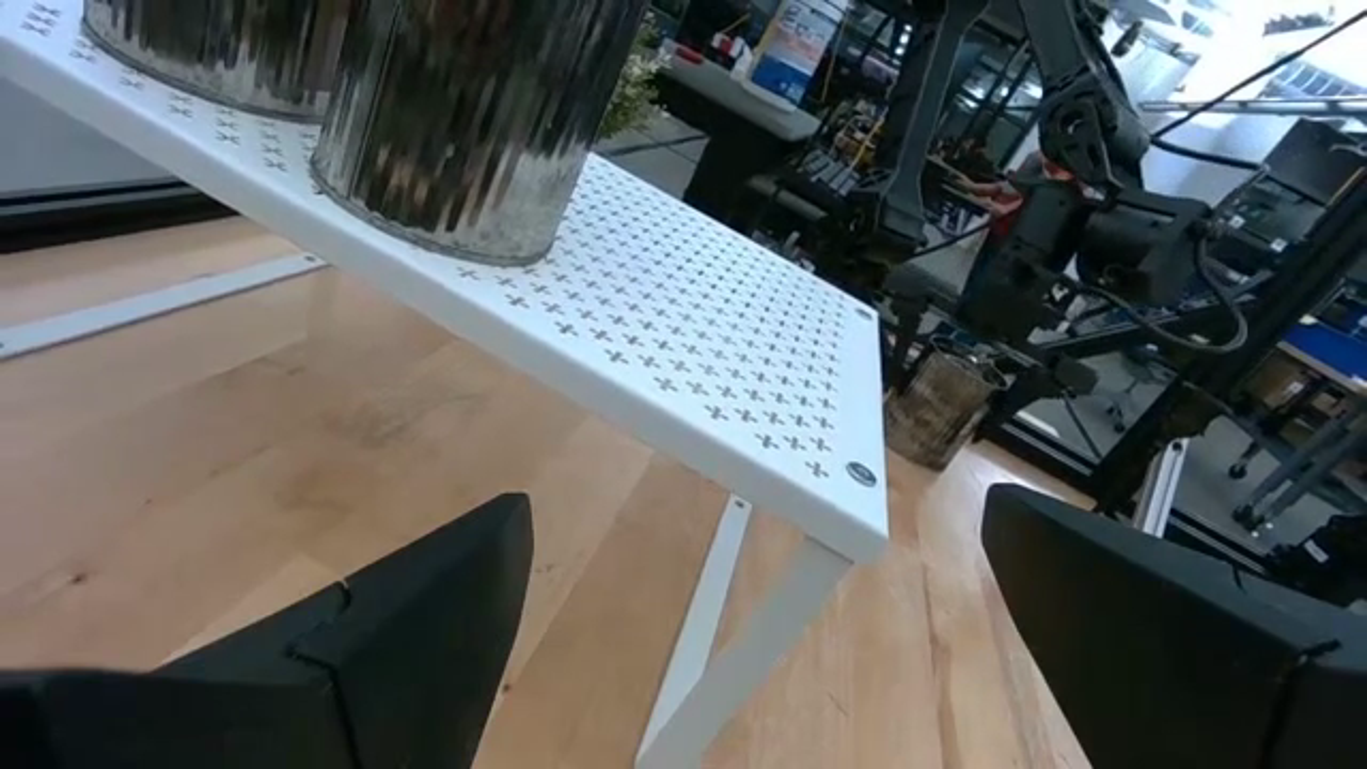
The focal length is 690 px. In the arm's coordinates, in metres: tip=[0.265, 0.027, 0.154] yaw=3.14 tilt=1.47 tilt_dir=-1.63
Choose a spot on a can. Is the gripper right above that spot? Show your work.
Can: pixel (477, 82)
Spot straight below the gripper: below the picture
Gap right in the picture ≈ -0.083 m
Gap up in the picture ≈ 0.106 m
Picture right, in the arm's axes = (cos(yaw), sin(yaw)) = (cos(3.14), sin(3.14)) = (-1.000, 0.002)
Picture up, in the arm's axes = (-sin(yaw), cos(yaw)) = (-0.002, -1.000)
Move = gap right × picture right + gap up × picture up = -0.083 × (-1.000, 0.002) + 0.106 × (-0.002, -1.000) = (0.083, -0.106) m
New position = tip + move = (0.265, 0.027) + (0.083, -0.106) = (0.348, -0.079) m
Distance to move = √(0.083² + (-0.106)²) = 0.135 m
Lined up (within 0.02 m)? 0.135 ≥ 0.02, so no
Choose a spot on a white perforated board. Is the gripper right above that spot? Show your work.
White perforated board: pixel (699, 342)
Spot straight below the gripper: below the picture
Gap right in the picture ≈ 0.004 m
Gap up in the picture ≈ 0.123 m
Picture right, in the arm's axes = (cos(yaw), sin(yaw)) = (cos(3.14), sin(3.14)) = (-1.000, 0.002)
Picture up, in the arm's axes = (-sin(yaw), cos(yaw)) = (-0.002, -1.000)
Move = gap right × picture right + gap up × picture up = 0.004 × (-1.000, 0.002) + 0.123 × (-0.002, -1.000) = (-0.004, -0.123) m
New position = tip + move = (0.265, 0.027) + (-0.004, -0.123) = (0.261, -0.096) m
Distance to move = √((-0.004)² + (-0.123)²) = 0.123 m
Lined up (within 0.02 m)? 0.123 ≥ 0.02, so no
